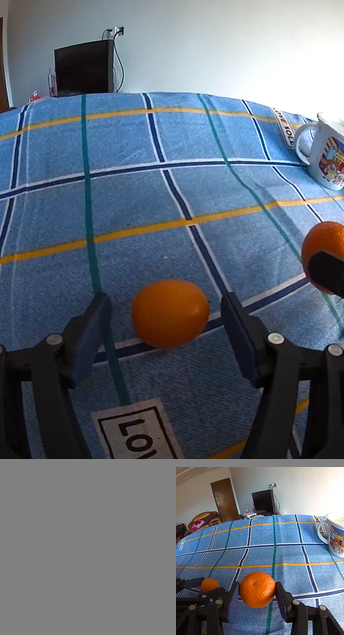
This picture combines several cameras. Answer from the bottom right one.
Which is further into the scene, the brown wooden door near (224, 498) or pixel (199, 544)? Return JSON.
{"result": "brown wooden door near (224, 498)"}
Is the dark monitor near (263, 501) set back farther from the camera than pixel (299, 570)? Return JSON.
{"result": true}
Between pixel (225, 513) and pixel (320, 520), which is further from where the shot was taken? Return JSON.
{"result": "pixel (225, 513)"}
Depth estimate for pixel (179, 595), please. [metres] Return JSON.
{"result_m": 0.157}
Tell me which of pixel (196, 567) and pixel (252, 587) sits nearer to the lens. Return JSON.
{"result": "pixel (252, 587)"}
